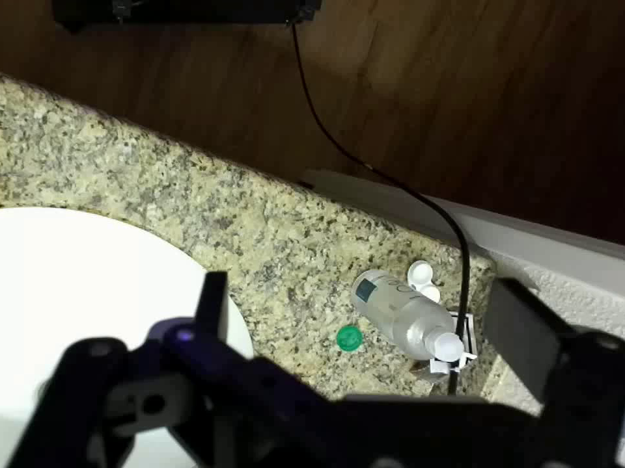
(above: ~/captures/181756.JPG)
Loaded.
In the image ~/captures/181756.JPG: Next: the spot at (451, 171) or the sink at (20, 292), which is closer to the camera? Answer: The sink at (20, 292) is closer to the camera.
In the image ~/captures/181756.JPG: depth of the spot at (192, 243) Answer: 0.50 m or so.
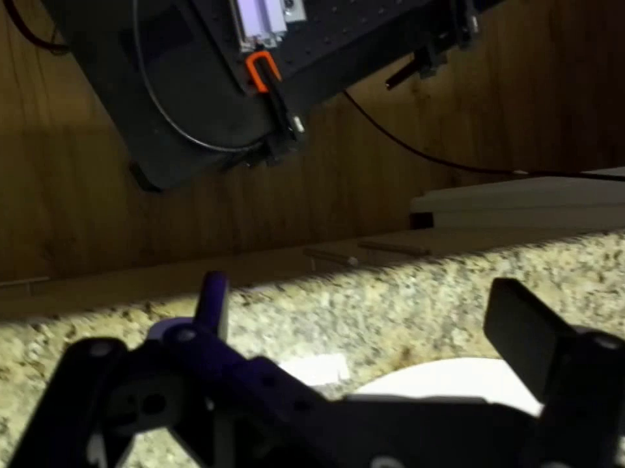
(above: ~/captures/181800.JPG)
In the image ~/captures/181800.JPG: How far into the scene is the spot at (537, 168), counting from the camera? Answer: I'd estimate 1.55 m.
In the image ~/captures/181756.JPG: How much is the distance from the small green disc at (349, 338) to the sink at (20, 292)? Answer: My estimate is 0.37 m.
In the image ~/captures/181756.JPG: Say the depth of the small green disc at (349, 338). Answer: That's 0.58 m.
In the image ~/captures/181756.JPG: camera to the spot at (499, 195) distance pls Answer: The camera is 1.68 m from the spot at (499, 195).
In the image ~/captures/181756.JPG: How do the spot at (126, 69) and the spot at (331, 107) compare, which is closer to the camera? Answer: The spot at (126, 69).
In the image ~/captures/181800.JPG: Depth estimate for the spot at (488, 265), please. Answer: 0.49 m.
